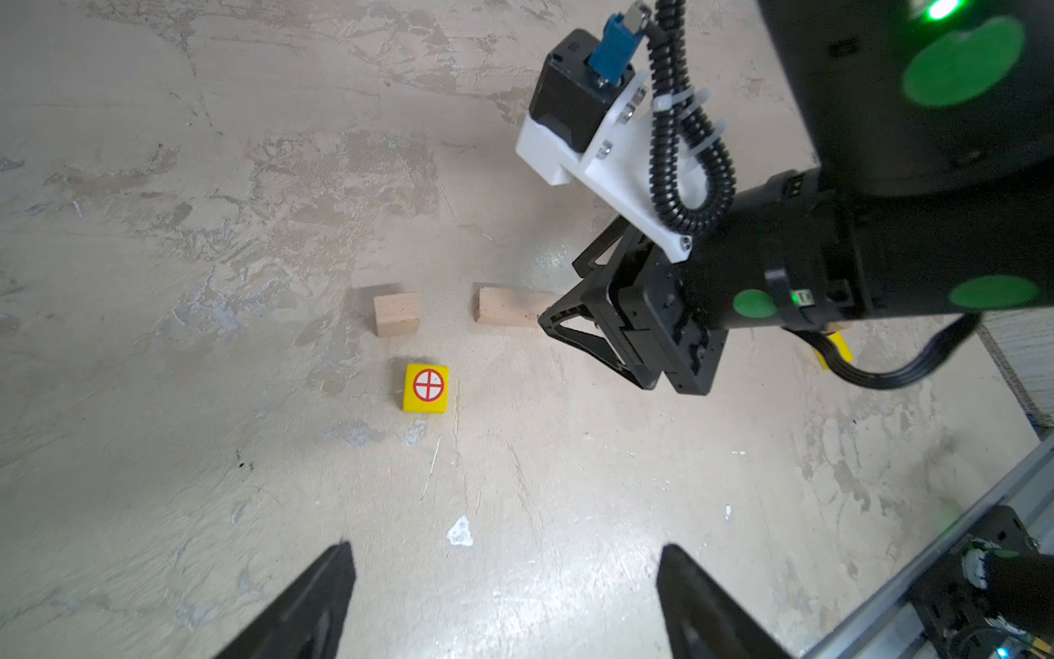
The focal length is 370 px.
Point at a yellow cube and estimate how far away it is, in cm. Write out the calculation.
Position in the image: (426, 390)
Endpoints: (404, 387), (448, 391)
Apparent size = sqrt((448 - 404)**2 + (391 - 387)**2) = 44 px
Real size ~ 2.9 cm
Depth = focal length * real size / apparent size = 370 * 2.9 / 44 = 24.4 cm
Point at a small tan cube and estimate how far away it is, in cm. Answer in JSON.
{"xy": [397, 310], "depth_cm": 25.1}
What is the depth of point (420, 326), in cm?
28.3
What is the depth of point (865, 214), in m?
0.116
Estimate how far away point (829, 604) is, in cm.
31.2
